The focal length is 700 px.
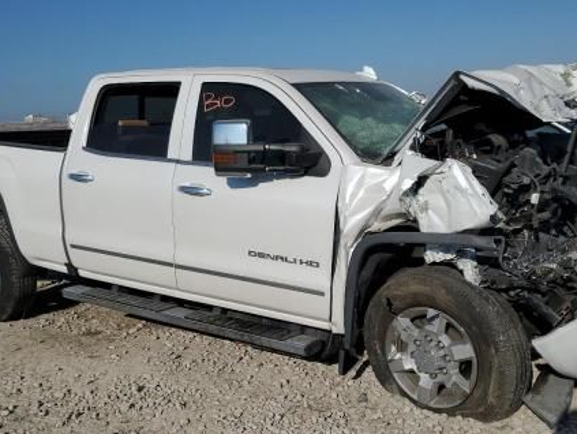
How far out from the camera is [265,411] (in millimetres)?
4126

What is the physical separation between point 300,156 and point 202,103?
1045 mm

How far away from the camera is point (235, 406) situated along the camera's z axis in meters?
4.21

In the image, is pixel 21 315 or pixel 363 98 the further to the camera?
pixel 21 315

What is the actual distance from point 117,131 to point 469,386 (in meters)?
3.07

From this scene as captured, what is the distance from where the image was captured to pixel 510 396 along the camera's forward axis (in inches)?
141

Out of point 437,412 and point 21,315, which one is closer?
point 437,412

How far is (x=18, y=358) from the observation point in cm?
519

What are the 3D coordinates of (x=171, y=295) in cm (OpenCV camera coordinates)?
(-82, 55, 486)

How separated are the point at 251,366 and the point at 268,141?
156 cm

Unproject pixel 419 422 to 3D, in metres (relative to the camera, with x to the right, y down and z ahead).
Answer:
(0.73, 1.14, 3.84)

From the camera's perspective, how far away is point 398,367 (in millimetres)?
3983

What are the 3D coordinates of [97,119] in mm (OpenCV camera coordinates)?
(-1428, -727, 5302)

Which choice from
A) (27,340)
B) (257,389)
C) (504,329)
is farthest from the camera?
(27,340)

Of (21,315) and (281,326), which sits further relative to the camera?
(21,315)

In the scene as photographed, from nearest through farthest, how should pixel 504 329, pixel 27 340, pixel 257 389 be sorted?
pixel 504 329
pixel 257 389
pixel 27 340

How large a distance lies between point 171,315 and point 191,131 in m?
1.24

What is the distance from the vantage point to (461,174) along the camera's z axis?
366 cm

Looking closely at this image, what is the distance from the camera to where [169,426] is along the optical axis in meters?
3.99

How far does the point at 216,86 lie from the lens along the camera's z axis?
15.3ft

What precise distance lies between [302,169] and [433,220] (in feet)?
2.65

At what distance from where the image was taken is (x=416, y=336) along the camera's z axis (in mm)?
3872

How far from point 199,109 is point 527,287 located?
7.75 feet
